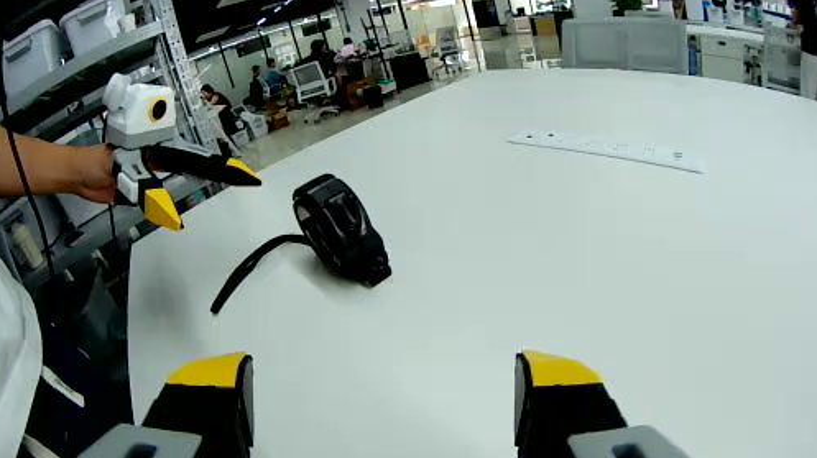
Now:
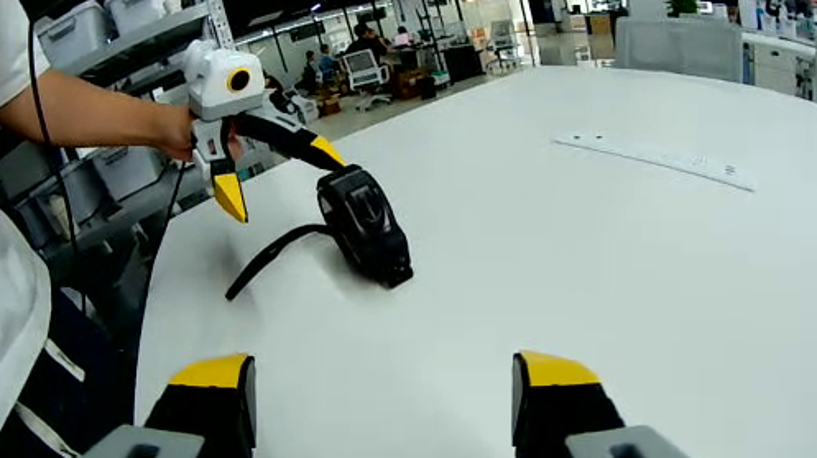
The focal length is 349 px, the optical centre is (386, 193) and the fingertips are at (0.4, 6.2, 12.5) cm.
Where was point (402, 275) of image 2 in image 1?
[381, 274]
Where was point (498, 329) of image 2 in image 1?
[484, 328]
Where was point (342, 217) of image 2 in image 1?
[322, 223]
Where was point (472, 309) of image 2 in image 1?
[452, 301]
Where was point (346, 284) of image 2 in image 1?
[328, 288]
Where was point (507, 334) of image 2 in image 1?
[493, 333]
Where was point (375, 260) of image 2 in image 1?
[356, 262]
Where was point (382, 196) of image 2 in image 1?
[357, 201]
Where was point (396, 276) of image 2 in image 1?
[377, 276]
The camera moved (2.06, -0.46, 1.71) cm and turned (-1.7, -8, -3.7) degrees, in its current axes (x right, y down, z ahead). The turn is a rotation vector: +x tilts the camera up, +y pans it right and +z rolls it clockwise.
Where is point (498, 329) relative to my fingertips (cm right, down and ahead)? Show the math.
In image 1: (484, 328)
Lens distortion: too large to triangulate
Depth by eye ≈ 20.4 cm
Right of the camera ≈ 7.2 cm
Down from the camera ≈ 8.7 cm
From the fingertips = (right, down, depth) − fingertips = (7.2, 8.7, 20.4) − (0.4, 6.2, 12.5) = (6.8, 2.5, 7.9) cm
Between the fingers? no
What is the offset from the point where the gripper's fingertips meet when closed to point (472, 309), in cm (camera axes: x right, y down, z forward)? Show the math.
In image 1: (452, 301)
Lens distortion: too large to triangulate
Depth by eye ≈ 22.7 cm
Right of the camera ≈ 6.0 cm
Down from the camera ≈ 8.1 cm
From the fingertips = (right, down, depth) − fingertips = (6.0, 8.1, 22.7) − (0.4, 6.2, 12.5) = (5.6, 1.9, 10.2) cm
Between the fingers? no
